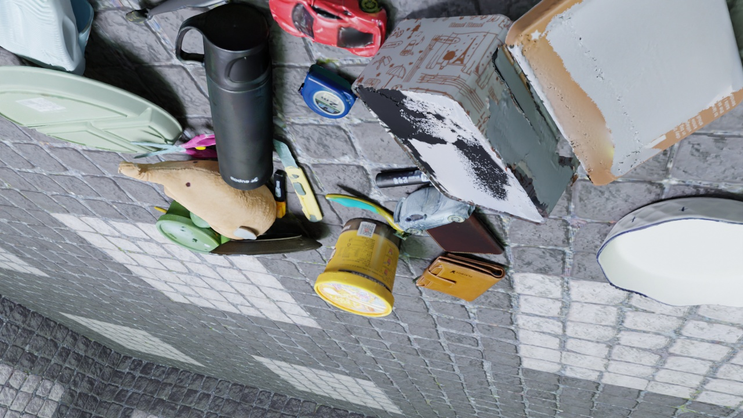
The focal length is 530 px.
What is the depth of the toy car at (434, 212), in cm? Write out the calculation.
Edges: (399, 227), (474, 206)
True size parallel to the image plane ≈ 9.6 cm
Size in pixels = √((474 - 399)² + (227 - 206)²) = 78 px
Depth = focal length × true size / size in pixels = 530 × 9.6 / 78 = 65.2 cm
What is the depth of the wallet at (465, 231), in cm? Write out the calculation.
Edges: (427, 230), (503, 250)
True size parallel to the image plane ≈ 10.8 cm
Size in pixels = √((503 - 427)² + (250 - 230)²) = 79 px
Depth = focal length × true size / size in pixels = 530 × 10.8 / 79 = 72.5 cm
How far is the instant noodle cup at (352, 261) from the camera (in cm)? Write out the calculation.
Edges: (358, 218), (358, 315)
True size parallel to the image plane ≈ 14.5 cm
Size in pixels = 315 - 218 = 97 px
Depth = focal length × true size / size in pixels = 530 × 14.5 / 97 = 79.2 cm
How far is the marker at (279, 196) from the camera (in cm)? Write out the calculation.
Edges: (279, 169), (280, 218)
True size parallel to the image plane ≈ 7.2 cm
Size in pixels = √((280 - 279)² + (218 - 169)²) = 49 px
Depth = focal length × true size / size in pixels = 530 × 7.2 / 49 = 77.9 cm
